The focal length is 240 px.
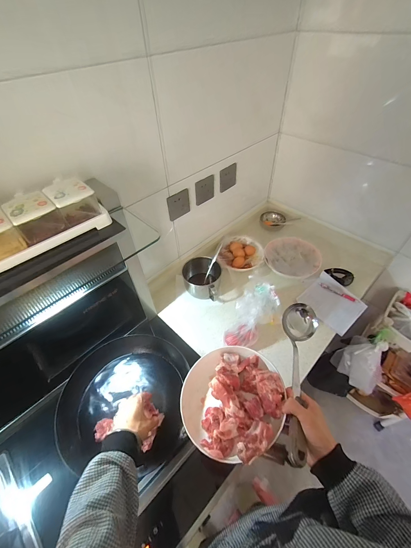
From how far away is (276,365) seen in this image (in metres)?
0.745

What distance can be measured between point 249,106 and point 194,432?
1137mm

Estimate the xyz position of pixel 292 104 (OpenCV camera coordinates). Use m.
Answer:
(0.338, -0.662, 0.954)

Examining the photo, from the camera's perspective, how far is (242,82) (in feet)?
3.133

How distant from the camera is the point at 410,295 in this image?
3.206ft

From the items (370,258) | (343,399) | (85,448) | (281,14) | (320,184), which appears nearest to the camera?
(85,448)

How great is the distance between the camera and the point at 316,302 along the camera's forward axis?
0.914 metres

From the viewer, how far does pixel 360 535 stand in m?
0.332

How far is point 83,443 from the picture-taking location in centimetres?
56.8

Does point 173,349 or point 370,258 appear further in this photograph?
point 370,258

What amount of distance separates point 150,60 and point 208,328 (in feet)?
2.452

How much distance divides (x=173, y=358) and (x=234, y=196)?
0.822m

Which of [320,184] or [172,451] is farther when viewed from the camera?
[320,184]

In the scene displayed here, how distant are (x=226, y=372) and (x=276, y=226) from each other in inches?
33.39

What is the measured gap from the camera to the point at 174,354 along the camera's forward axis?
0.653 meters

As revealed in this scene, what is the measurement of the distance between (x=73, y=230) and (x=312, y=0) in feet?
3.306

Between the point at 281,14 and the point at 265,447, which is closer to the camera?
the point at 265,447

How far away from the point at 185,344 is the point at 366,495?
0.552 meters

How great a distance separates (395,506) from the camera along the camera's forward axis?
0.330m

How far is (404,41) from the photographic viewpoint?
3.532ft

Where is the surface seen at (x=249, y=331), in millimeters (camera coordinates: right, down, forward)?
(134, 175, 751)

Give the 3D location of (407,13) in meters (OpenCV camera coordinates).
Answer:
(0.850, -1.094, 1.027)

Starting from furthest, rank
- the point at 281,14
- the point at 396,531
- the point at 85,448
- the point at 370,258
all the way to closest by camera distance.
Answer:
the point at 370,258, the point at 281,14, the point at 85,448, the point at 396,531
